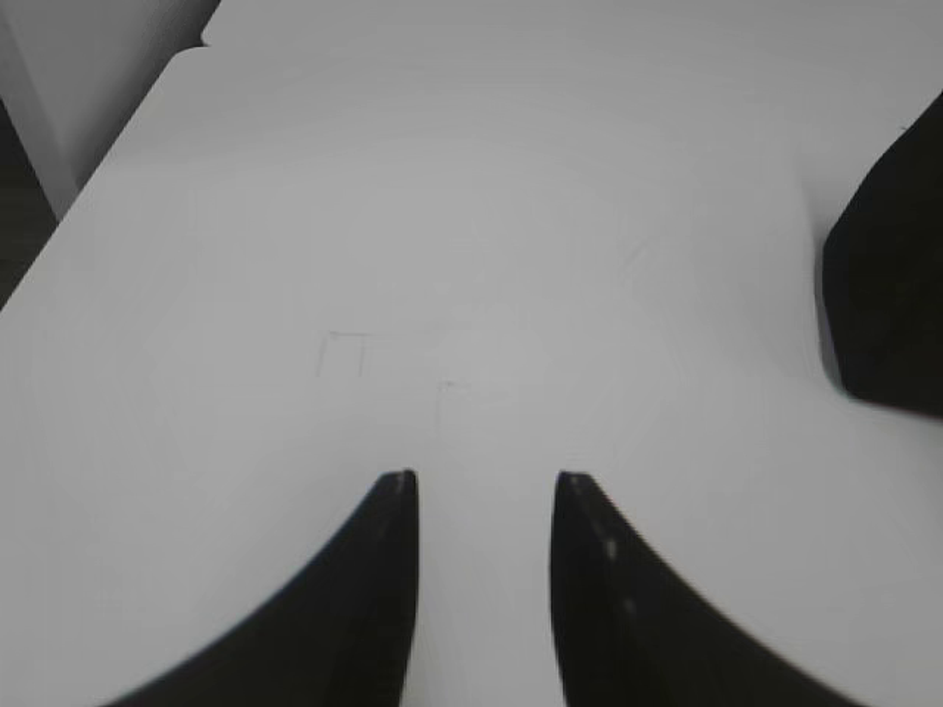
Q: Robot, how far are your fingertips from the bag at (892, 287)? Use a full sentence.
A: The gap from the gripper tips to the bag at (892, 287) is around 10.5 in.
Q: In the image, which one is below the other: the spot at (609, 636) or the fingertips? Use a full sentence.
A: The spot at (609, 636) appears below the fingertips in the image.
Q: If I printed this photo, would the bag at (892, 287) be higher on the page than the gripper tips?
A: Yes.
